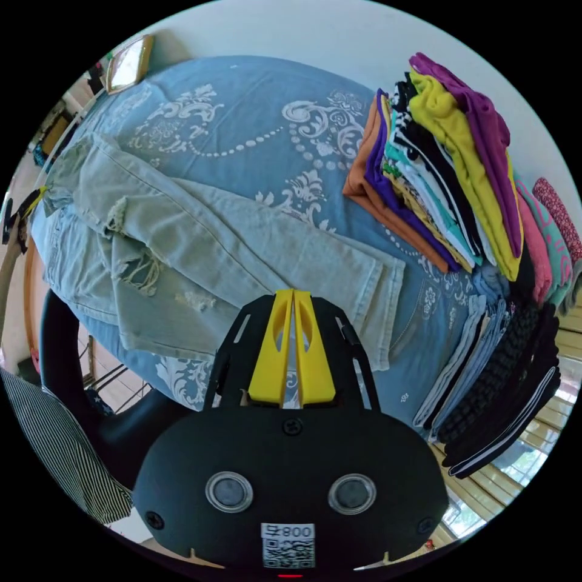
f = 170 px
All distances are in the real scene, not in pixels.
direct distance pixel (424, 293)–pixel (259, 231) - 0.411 metres.
direct distance pixel (268, 245)–pixel (324, 389) - 0.282 metres.
direct distance pixel (264, 174)–pixel (368, 153) - 0.212 metres.
pixel (368, 153) observed depth - 0.239 metres.
excess range of pixel (424, 293) relative to pixel (264, 174) - 0.067 metres.
pixel (259, 231) depth from viewpoint - 0.299 metres.
